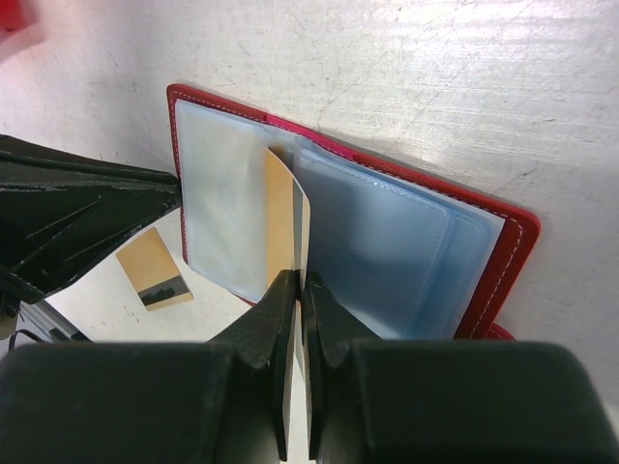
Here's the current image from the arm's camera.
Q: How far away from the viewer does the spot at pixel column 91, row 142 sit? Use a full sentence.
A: Seen from the camera, the spot at pixel column 91, row 142 lies at a depth of 25.1cm.
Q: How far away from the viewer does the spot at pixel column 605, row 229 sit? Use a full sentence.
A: Seen from the camera, the spot at pixel column 605, row 229 lies at a depth of 9.4cm.
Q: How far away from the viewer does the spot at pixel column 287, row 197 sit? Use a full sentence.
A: Seen from the camera, the spot at pixel column 287, row 197 lies at a depth of 14.8cm.
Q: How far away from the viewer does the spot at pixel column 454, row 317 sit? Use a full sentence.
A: Seen from the camera, the spot at pixel column 454, row 317 lies at a depth of 12.9cm.
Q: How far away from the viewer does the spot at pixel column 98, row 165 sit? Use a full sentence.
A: Seen from the camera, the spot at pixel column 98, row 165 lies at a depth of 17.8cm.
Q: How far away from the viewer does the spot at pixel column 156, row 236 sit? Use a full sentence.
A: Seen from the camera, the spot at pixel column 156, row 236 lies at a depth of 24.7cm.
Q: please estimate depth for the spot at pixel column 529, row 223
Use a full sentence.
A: The spot at pixel column 529, row 223 lies at roughly 10.2cm from the camera.
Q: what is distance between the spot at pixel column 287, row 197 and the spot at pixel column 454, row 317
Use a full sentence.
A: The real-world distance between the spot at pixel column 287, row 197 and the spot at pixel column 454, row 317 is approximately 7.4cm.
